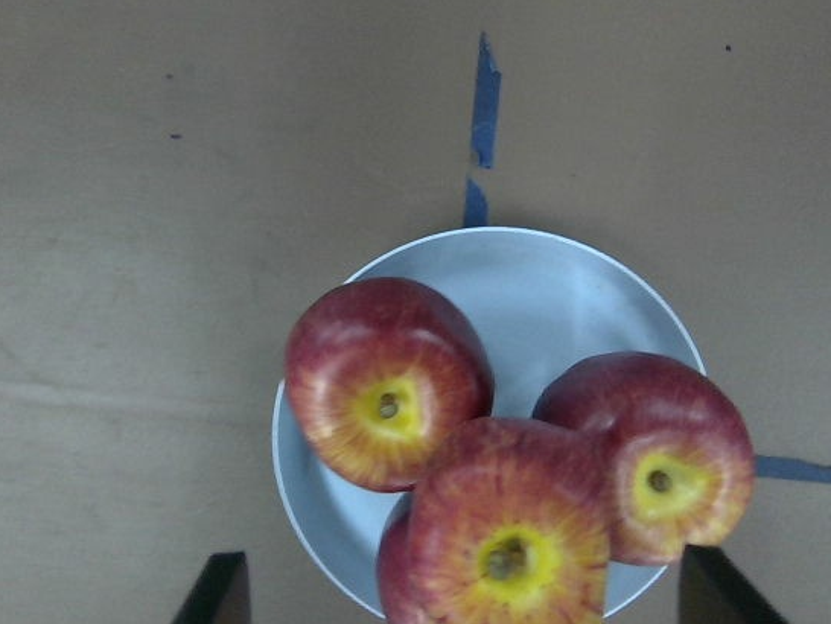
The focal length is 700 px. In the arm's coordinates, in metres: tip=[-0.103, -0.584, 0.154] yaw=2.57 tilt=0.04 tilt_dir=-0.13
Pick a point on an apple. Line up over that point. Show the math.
Apple: at (507, 553)
Where the gripper would land: (457, 512)
Offset right in the image ≈ 0.013 m
Offset up in the image ≈ -0.013 m
Image right, in the arm's axes = (cos(yaw), sin(yaw)) = (cos(2.57), sin(2.57)) = (-0.841, 0.541)
Image up, in the arm's axes = (-sin(yaw), cos(yaw)) = (-0.541, -0.841)
Move = offset right × image right + offset up × image up = 0.013 × (-0.841, 0.541) + (-0.013) × (-0.541, -0.841) = (-0.004, 0.018) m
Target = tip + move = (-0.103, -0.584) + (-0.004, 0.018) = (-0.107, -0.566) m
Length of the move = √((-0.004)² + 0.018²) = 0.018 m
Lined up already (within 0.02 m)? 0.018 < 0.02, so yes
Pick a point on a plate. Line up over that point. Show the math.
Plate: at (557, 303)
Where the gripper would land: (457, 512)
Offset right in the image ≈ 0.045 m
Offset up in the image ≈ 0.046 m
Image right, in the arm's axes = (cos(yaw), sin(yaw)) = (cos(2.57), sin(2.57)) = (-0.841, 0.541)
Image up, in the arm's axes = (-sin(yaw), cos(yaw)) = (-0.541, -0.841)
Move = offset right × image right + offset up × image up = 0.045 × (-0.841, 0.541) + 0.046 × (-0.541, -0.841) = (-0.063, -0.014) m
Target = tip + move = (-0.103, -0.584) + (-0.063, -0.014) = (-0.166, -0.598) m
Length of the move = √((-0.063)² + (-0.014)²) = 0.065 m
Lined up already (within 0.02 m)? 0.065 ≥ 0.02, so no
